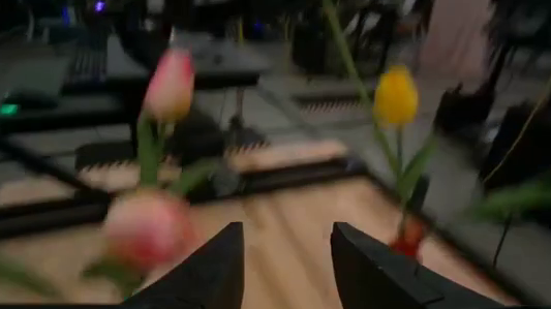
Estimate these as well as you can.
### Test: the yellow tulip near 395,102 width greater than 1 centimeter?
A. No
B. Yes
B. Yes

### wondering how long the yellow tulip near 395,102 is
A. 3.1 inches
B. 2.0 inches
B. 2.0 inches

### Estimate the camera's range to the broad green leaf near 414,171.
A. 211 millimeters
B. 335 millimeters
B. 335 millimeters

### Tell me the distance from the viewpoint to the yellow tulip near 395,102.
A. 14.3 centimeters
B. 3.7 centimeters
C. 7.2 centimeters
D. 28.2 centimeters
D. 28.2 centimeters

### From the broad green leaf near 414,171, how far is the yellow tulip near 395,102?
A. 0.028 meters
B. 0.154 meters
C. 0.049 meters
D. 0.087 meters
D. 0.087 meters

